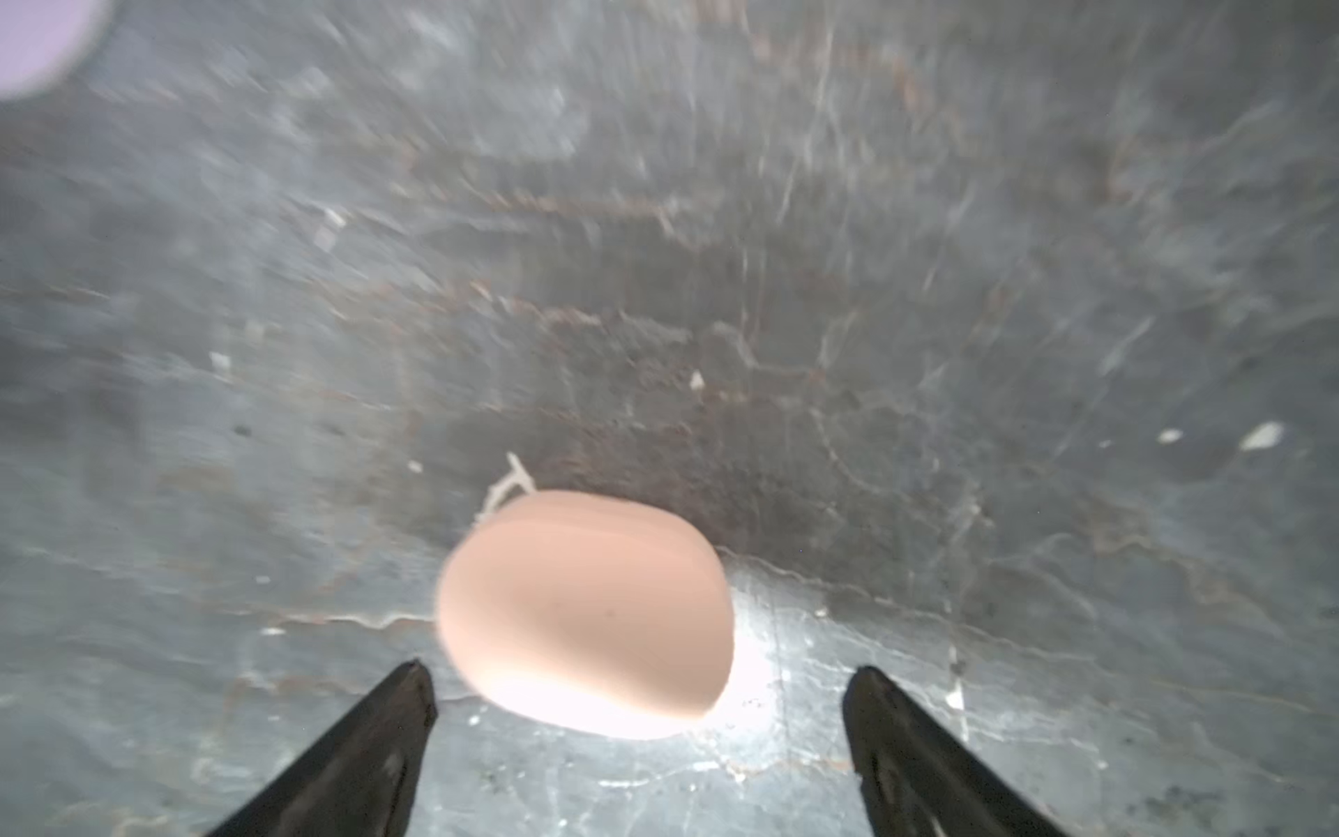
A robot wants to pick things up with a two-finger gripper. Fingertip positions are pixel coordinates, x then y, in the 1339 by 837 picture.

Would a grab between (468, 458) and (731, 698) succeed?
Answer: Yes

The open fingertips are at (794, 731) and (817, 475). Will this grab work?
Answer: No

